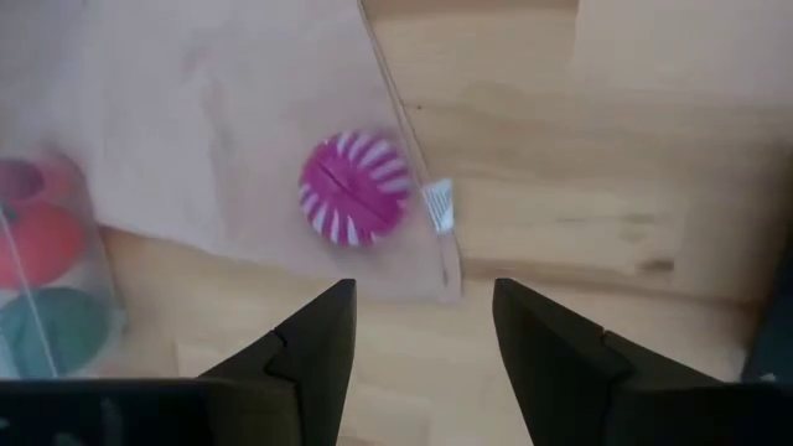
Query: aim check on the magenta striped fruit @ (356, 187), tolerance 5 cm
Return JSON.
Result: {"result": true}
